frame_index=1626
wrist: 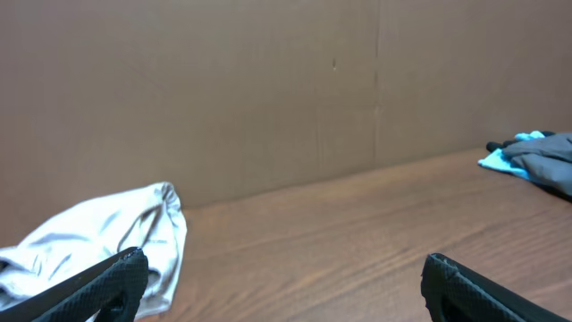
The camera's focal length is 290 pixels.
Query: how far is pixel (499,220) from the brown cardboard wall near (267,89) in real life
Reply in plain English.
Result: Estimated: 18.3 inches.
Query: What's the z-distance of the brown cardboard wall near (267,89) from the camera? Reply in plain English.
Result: Roughly 22.0 inches.
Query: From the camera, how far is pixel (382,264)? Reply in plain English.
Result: Looks like 16.6 inches.
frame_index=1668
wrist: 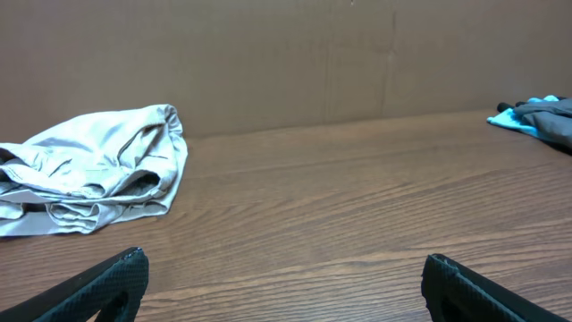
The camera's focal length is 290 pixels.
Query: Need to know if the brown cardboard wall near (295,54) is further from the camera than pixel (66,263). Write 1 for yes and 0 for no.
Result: 1
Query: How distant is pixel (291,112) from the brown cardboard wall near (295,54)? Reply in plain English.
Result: Somewhere around 4.7 inches.
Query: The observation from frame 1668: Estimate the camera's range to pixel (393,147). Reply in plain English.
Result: That's 21.7 inches.
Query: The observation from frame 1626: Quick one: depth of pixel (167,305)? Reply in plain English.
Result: Somewhere near 15.1 inches.
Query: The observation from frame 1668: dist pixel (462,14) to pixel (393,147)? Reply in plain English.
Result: Just about 13.5 inches.
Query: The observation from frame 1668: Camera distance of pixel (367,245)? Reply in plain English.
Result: Approximately 13.1 inches.
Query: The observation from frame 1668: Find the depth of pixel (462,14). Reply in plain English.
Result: Roughly 24.3 inches from the viewpoint.
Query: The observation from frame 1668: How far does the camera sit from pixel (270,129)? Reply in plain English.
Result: Estimated at 25.0 inches.
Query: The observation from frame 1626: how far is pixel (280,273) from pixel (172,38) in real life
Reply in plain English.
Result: approx 16.3 inches
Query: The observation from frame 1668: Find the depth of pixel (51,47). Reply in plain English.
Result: It's roughly 18.7 inches from the lens.
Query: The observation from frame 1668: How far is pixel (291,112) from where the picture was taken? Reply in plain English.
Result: Approximately 24.8 inches.
